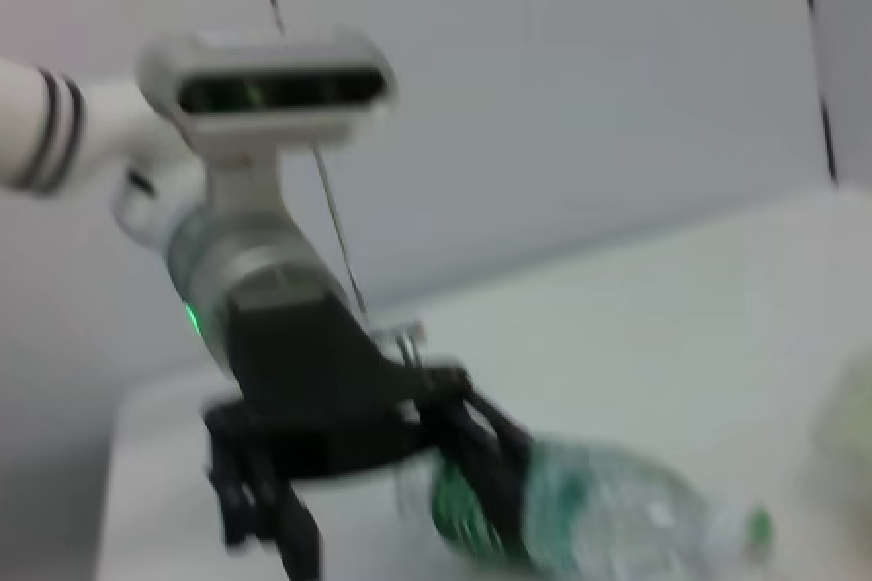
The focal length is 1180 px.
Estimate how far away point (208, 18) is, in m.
0.850
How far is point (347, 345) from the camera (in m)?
0.441
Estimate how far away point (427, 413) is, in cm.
45.6
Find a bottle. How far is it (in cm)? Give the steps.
Position in the image: (614, 519)
Opposite edges: (577, 578), (592, 444)
Apparent size = sqrt((592 - 577)**2 + (578 - 444)**2) = 135 px
Real size ~ 5.8 cm
Depth = focal length * real size / apparent size = 1180 * 5.8 / 135 = 50.7 cm
